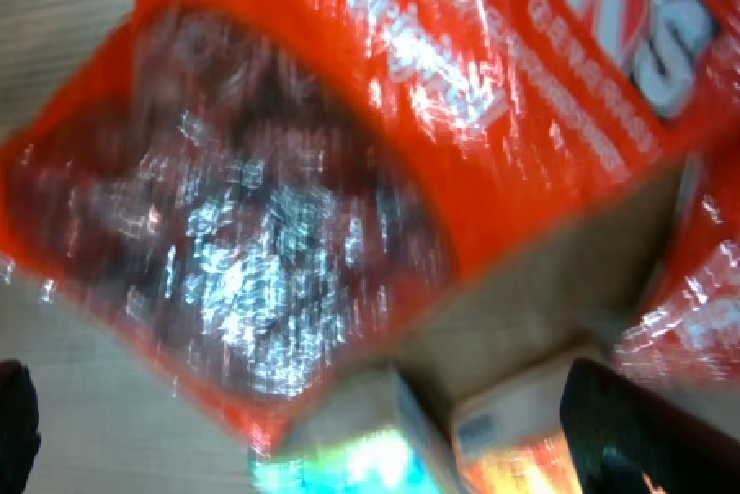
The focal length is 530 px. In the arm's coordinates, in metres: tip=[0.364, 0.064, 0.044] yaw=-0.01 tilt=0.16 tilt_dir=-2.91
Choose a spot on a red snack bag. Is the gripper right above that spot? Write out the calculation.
Red snack bag: pixel (693, 339)
Where the gripper would land: (306, 339)
Gap right in the image: about 0.088 m
Gap up in the image: about -0.011 m
Image right, in the arm's axes = (cos(yaw), sin(yaw)) = (cos(-0.01), sin(-0.01)) = (1.000, -0.010)
Image up, in the arm's axes = (-sin(yaw), cos(yaw)) = (0.010, 1.000)
Move = gap right * image right + gap up * image up = 0.088 * (1.000, -0.010) + (-0.011) * (0.010, 1.000) = (0.088, -0.012) m
Target = tip + move = (0.364, 0.064) + (0.088, -0.012) = (0.452, 0.052) m
Length of the move = sqrt(0.088^2 + (-0.012)^2) = 0.089 m
Lined up (within 0.02 m)? 0.089 >= 0.02, so no
